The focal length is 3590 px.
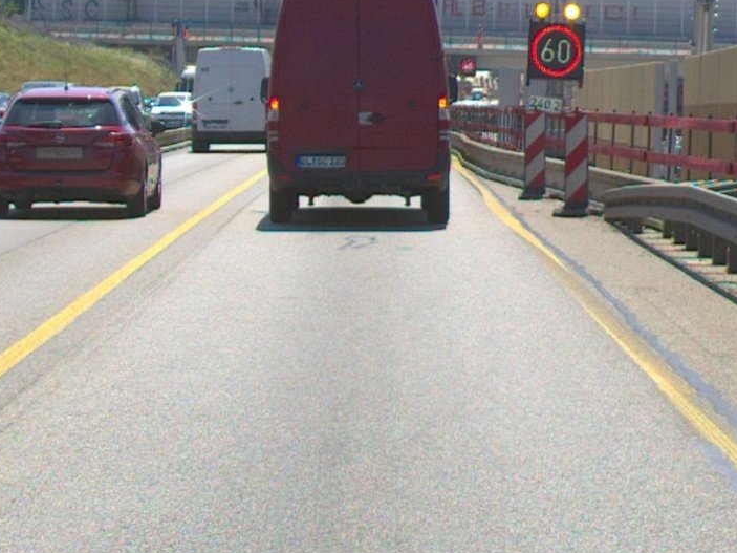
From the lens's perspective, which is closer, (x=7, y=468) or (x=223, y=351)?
(x=7, y=468)

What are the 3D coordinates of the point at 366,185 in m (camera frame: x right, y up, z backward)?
(-0.02, 0.94, -37.36)

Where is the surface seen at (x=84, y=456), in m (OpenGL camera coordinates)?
(-1.14, -0.72, -14.50)

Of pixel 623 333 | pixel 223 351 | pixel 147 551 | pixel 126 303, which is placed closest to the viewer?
pixel 147 551

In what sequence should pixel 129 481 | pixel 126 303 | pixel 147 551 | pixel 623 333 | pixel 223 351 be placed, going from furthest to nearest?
pixel 126 303, pixel 623 333, pixel 223 351, pixel 129 481, pixel 147 551

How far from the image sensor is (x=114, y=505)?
505 inches

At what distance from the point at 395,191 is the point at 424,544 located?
2686cm

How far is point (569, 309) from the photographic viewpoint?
24.2 meters

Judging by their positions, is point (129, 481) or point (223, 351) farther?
point (223, 351)

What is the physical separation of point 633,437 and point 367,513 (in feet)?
10.8

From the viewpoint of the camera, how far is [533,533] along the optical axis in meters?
12.3

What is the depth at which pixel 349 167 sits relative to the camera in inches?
1466

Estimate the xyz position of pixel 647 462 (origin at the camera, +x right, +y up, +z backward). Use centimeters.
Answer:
(114, -75, -1467)

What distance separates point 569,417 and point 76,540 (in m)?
4.87

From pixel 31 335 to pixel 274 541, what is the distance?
9.34m

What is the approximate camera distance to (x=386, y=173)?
37.4m

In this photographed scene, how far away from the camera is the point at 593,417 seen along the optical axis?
54.0 feet

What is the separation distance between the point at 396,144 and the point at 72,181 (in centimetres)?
406

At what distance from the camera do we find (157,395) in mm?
17340

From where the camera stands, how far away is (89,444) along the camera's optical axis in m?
15.1

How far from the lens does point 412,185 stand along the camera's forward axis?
37368 mm

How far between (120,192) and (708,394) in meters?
22.9
